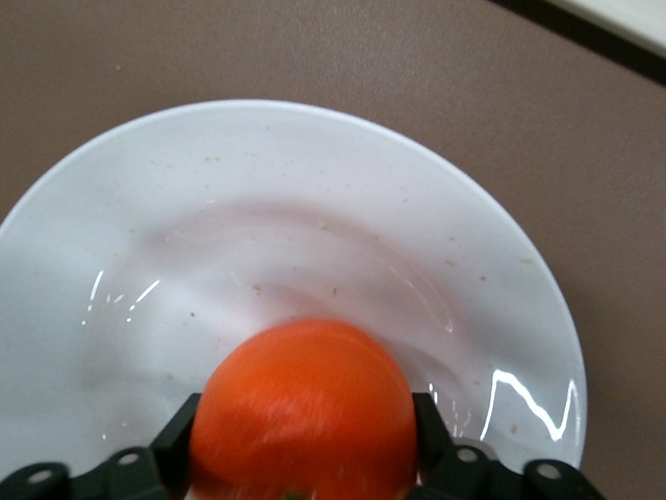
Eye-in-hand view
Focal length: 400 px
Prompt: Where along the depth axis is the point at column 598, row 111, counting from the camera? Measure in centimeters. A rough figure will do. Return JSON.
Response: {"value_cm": 14}

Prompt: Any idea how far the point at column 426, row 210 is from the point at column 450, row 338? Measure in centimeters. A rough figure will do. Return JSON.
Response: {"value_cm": 5}

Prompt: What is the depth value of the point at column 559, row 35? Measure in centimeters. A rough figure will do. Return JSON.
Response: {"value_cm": 14}

